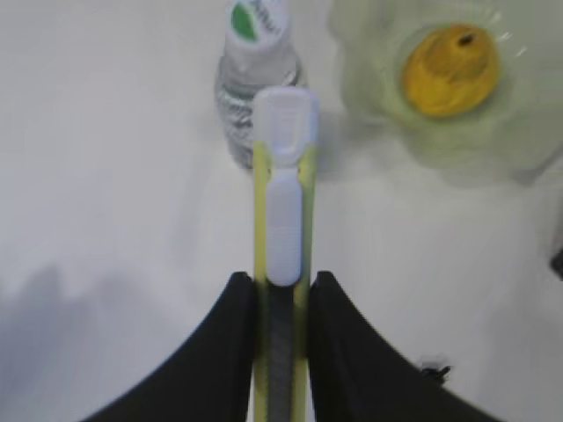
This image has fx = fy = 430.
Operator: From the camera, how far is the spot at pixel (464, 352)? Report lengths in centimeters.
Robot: 33.7 centimeters, roughly.
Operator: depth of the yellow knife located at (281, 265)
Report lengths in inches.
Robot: Around 4.1 inches.
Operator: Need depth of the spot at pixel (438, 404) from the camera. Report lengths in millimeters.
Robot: Approximately 63 millimeters.
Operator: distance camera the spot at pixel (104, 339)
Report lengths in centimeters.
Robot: Around 34.3 centimeters.
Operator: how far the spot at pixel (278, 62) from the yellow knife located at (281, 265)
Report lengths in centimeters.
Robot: Just about 14.5 centimeters.
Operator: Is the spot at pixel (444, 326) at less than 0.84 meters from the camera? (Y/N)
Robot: Y
